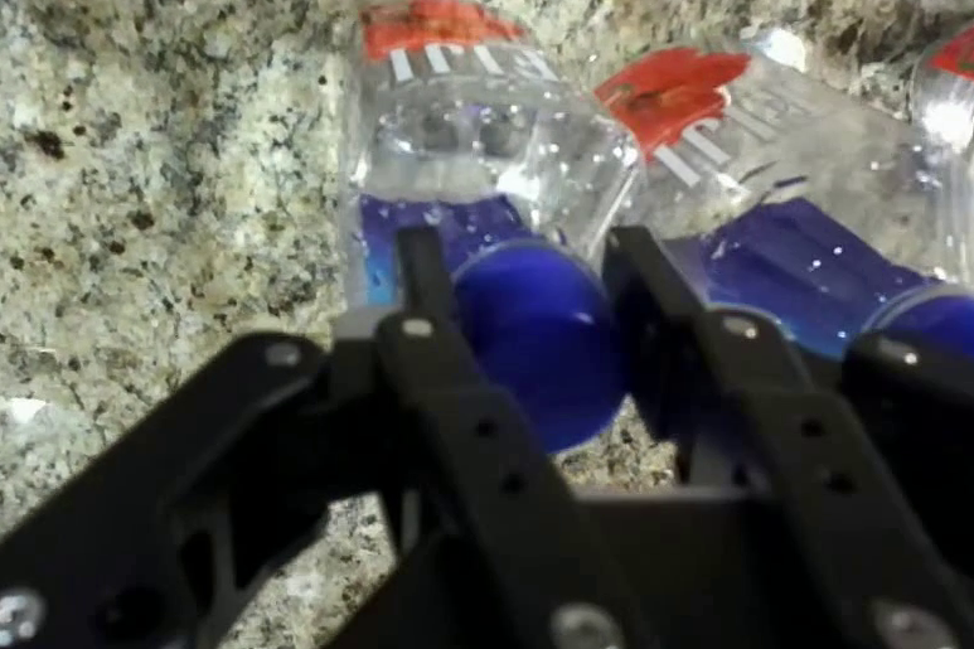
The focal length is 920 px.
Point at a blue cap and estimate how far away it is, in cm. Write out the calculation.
Location: (534, 306)
Endpoints: (500, 246), (594, 434)
Size in pixels = sqrt((594 - 500)^2 + (434 - 246)^2) = 210 px
Actual size: about 3.5 cm
Depth = focal length * actual size / size in pixels = 920 * 3.5 / 210 = 15.3 cm
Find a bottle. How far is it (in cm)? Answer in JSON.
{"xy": [489, 155], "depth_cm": 19.2}
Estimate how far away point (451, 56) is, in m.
0.217
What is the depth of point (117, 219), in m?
0.335
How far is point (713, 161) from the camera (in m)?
0.235
